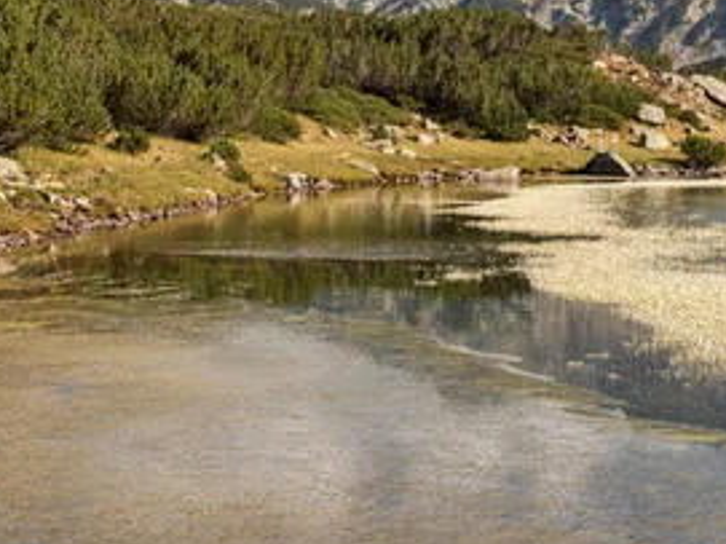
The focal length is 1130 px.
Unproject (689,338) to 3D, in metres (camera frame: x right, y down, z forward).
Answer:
(7.81, 1.62, 26.43)

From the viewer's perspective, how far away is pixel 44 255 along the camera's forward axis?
45.9m

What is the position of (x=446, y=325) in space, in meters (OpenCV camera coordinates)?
(2.25, 1.43, 30.33)

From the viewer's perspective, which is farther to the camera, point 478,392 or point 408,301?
point 408,301

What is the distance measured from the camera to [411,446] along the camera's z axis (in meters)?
18.6

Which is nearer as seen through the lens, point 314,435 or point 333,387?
point 314,435

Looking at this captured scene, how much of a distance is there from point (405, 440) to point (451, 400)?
120 inches

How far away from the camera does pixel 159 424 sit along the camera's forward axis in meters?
20.3

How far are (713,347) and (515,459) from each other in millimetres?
9738

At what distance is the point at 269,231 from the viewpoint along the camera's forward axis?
56.4m

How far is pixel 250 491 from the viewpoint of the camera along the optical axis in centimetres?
1641

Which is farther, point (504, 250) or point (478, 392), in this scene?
point (504, 250)

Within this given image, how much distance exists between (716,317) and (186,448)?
52.6 feet

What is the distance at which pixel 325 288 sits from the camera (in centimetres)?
3810

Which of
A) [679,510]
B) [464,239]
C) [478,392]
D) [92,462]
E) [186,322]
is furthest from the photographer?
[464,239]

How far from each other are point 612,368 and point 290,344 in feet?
26.8

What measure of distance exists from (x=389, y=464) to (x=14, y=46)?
197ft

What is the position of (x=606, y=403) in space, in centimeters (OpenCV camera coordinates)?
(461, 248, 2111)

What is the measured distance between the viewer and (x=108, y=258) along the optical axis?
4531 cm

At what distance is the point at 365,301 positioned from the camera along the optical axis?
35.0 metres

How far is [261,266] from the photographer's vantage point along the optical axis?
142 ft

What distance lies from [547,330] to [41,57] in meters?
51.6

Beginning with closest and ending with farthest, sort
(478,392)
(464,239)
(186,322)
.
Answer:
(478,392) → (186,322) → (464,239)
